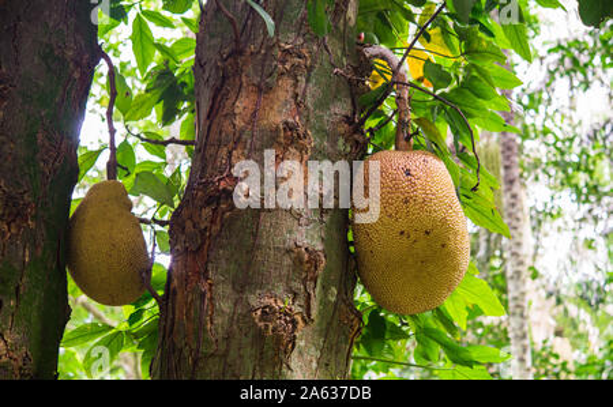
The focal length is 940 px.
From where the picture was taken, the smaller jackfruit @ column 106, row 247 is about 211.9 cm away.
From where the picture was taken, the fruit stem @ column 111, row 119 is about 230.7 cm away.
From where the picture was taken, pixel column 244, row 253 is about 186.5 cm away.
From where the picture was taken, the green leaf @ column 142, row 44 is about 273.8 cm away.
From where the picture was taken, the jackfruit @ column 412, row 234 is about 199.1 cm away.
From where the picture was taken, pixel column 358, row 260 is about 203.8 cm away.
